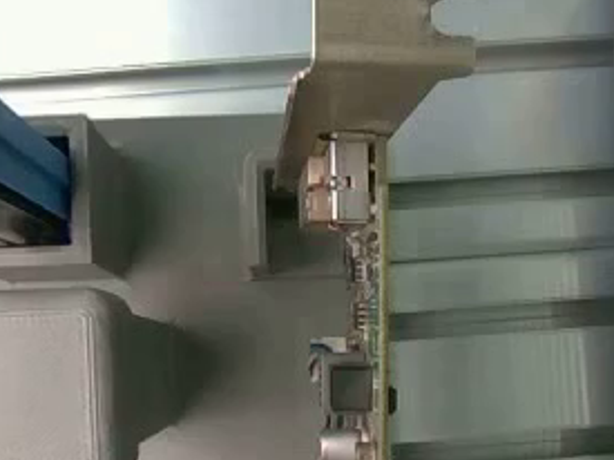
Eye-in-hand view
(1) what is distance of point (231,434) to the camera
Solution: 25.6 cm
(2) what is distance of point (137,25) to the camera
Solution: 27.9 cm
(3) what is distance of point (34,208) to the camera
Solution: 20.5 cm
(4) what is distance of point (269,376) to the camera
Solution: 25.9 cm
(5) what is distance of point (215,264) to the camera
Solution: 26.3 cm
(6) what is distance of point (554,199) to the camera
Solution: 27.3 cm
